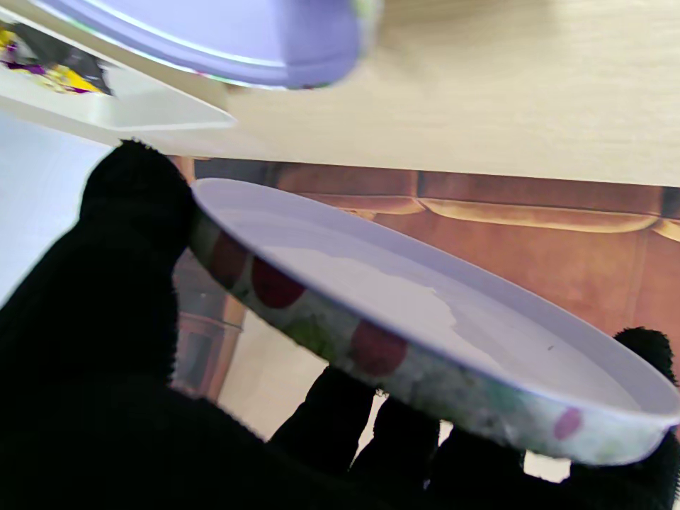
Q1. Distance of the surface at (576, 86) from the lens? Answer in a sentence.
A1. It's 27 cm away.

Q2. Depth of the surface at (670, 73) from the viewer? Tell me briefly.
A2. About 22 cm.

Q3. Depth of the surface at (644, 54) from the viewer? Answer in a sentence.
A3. It's about 21 cm away.

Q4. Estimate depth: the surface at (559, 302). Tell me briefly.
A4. Around 60 cm.

